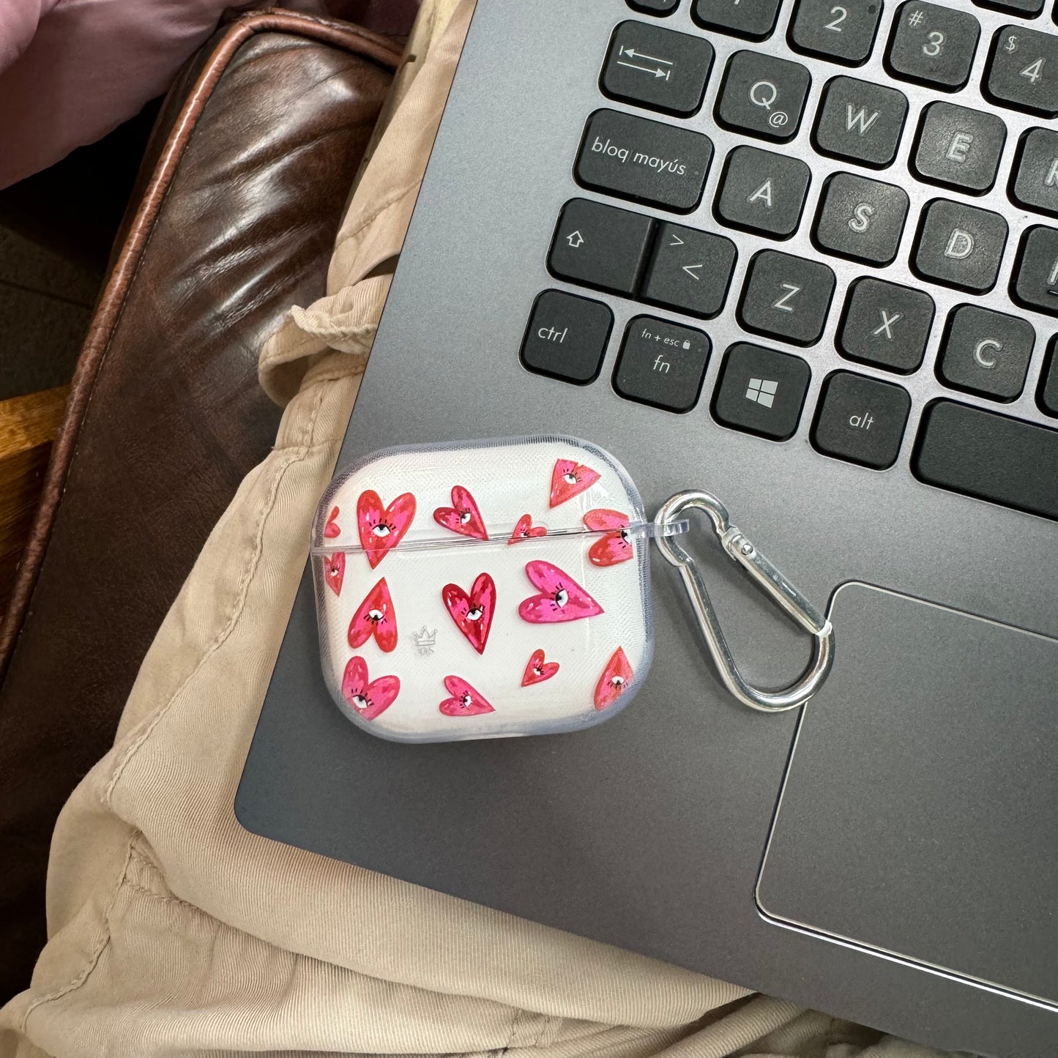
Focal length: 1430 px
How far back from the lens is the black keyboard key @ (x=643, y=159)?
Approximately 10.8 inches.
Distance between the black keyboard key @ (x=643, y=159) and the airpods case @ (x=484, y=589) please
Approximately 3.5 inches.
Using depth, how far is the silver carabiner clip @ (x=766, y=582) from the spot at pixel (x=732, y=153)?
Approximately 3.2 inches.
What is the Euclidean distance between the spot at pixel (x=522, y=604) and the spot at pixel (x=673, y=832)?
Approximately 2.1 inches.
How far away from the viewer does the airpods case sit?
Approximately 10.7 inches.
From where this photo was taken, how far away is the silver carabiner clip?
Approximately 10.7 inches.
